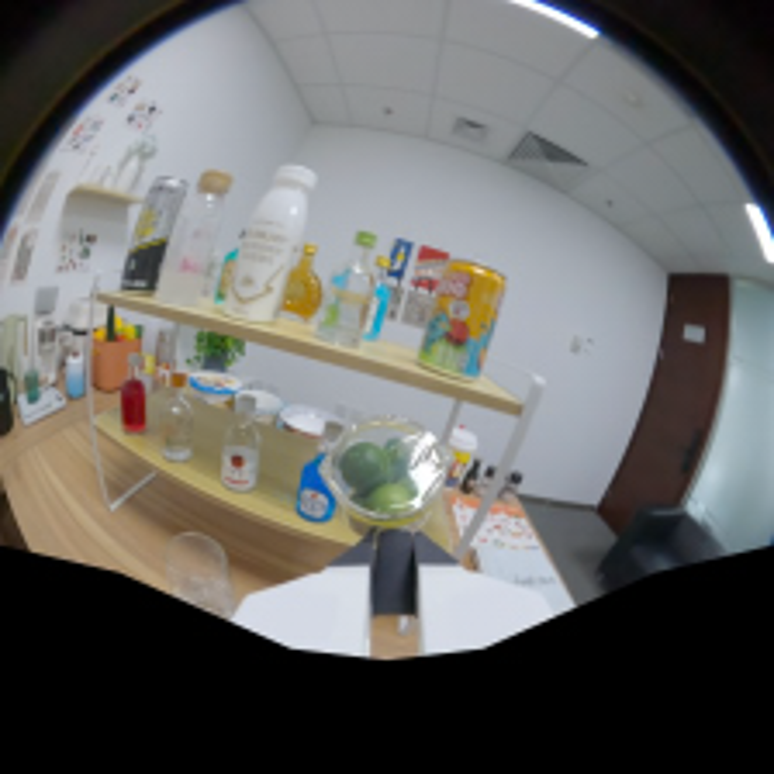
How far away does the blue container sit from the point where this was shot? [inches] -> about 10.1 in
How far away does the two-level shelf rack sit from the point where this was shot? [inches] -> about 8.4 in
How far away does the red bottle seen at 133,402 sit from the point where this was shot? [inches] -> about 10.2 in
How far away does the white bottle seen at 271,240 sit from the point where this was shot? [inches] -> about 8.3 in
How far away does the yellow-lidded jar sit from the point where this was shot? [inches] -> about 8.6 in
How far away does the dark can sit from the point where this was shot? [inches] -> about 8.7 in
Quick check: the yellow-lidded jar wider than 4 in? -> nope
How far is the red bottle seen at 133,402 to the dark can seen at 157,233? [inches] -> about 7.8 in
